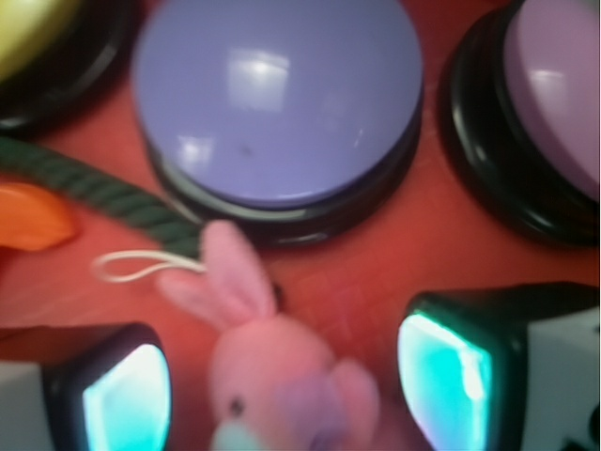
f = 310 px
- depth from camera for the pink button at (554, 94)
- 7.0 cm
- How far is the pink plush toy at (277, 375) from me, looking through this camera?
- 6.5 cm
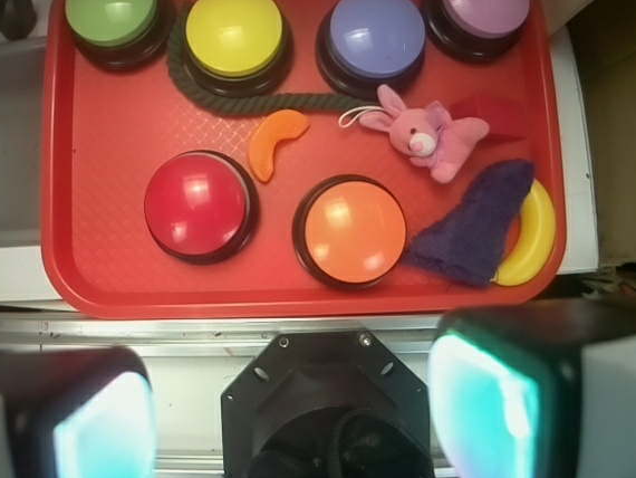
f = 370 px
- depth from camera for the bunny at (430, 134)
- 26.3 cm
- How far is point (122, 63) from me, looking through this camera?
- 27.4 cm
